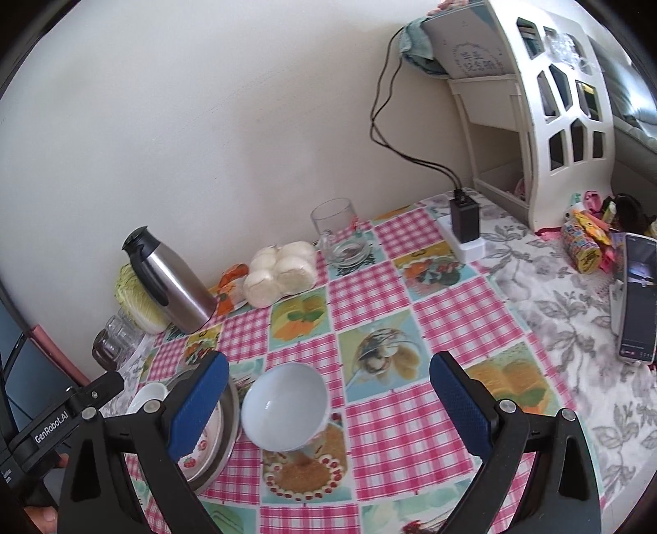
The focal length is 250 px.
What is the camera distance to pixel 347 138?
516 mm

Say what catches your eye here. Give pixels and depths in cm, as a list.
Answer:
- tabletop (411, 288): 38.3 cm

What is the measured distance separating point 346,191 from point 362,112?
204mm

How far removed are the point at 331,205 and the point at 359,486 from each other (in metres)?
0.464

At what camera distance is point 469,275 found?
35.1cm

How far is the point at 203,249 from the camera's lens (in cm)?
64.4

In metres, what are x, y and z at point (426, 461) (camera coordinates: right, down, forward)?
(0.102, 0.184, 0.197)

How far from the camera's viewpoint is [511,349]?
0.240 m

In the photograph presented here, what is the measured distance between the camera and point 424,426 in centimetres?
22.8

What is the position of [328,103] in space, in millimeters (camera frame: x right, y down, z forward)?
(3, -403, 464)

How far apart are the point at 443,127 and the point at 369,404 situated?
62.4 centimetres

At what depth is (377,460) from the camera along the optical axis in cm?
21.9

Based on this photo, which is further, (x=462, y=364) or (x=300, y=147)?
(x=300, y=147)

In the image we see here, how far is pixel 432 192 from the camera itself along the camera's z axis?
1.983 ft

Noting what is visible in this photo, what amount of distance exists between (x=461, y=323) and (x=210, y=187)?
1.996 feet

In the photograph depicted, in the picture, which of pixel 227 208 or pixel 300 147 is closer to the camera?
pixel 300 147

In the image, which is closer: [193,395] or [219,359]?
[193,395]

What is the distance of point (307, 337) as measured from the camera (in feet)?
1.307
